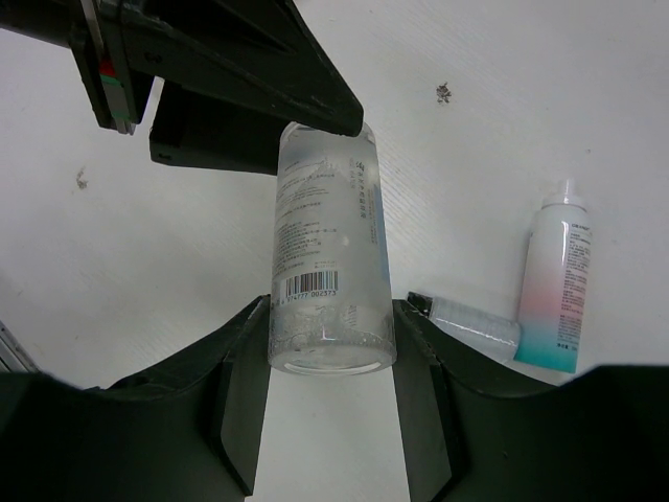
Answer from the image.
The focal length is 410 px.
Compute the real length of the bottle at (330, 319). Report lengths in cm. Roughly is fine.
It's 8 cm long.
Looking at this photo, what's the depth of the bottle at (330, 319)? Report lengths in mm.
Approximately 116 mm.
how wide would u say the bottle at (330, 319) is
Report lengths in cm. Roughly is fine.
My estimate is 4 cm.
